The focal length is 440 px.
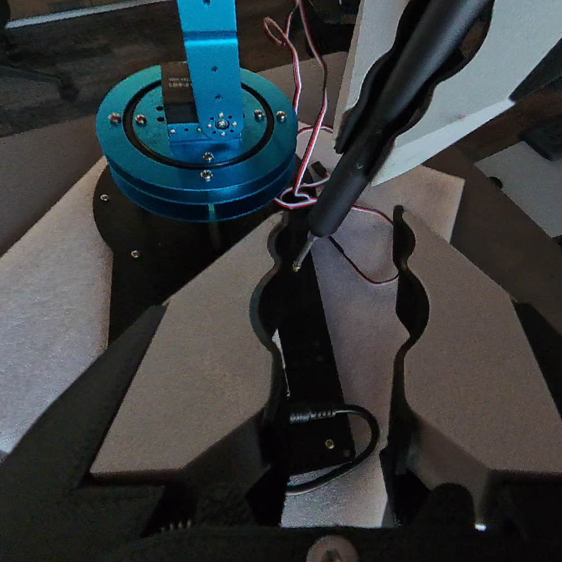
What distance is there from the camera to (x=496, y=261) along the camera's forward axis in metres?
0.331

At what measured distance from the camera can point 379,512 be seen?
0.797ft

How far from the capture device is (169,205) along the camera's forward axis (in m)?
0.275

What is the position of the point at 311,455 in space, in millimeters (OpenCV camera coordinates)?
(21, 94, 250)

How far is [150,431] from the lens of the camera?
0.075 meters

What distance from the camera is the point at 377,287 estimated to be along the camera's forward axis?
313 millimetres

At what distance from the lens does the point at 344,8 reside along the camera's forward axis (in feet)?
4.777

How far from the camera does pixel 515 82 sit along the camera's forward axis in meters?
0.132

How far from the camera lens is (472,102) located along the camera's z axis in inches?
5.59
